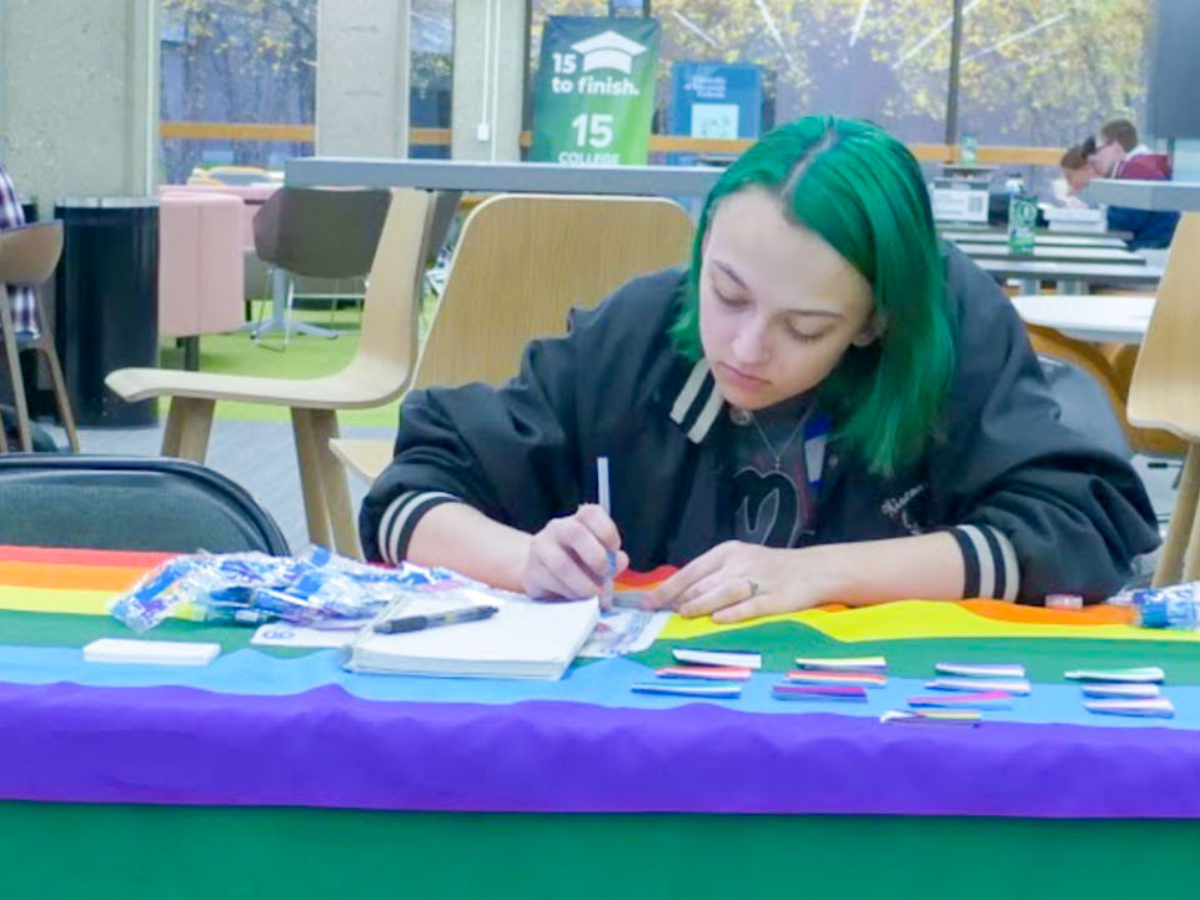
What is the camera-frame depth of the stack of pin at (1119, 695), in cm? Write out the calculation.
Opposite edges: (1065, 676), (1164, 676)
Real size parallel to the image plane ≈ 5.9 cm
Apparent size = 1164 - 1065 = 99 px
Focal length ≈ 2520 px
Depth = focal length · real size / apparent size = 2520 · 5.9 / 99 = 150.2 cm
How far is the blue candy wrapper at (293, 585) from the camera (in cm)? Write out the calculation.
Opposite edges: (128, 590), (474, 587)
Real size parallel to the image plane ≈ 23.0 cm
Apparent size = √((474 - 128)² + (590 - 587)²) = 346 px
Depth = focal length · real size / apparent size = 2520 · 23.0 / 346 = 167.5 cm
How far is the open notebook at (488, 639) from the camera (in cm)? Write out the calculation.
Opposite edges: (359, 631), (589, 639)
Real size parallel to the image plane ≈ 13.9 cm
Apparent size = √((589 - 359)² + (639 - 631)²) = 230 px
Depth = focal length · real size / apparent size = 2520 · 13.9 / 230 = 152.3 cm
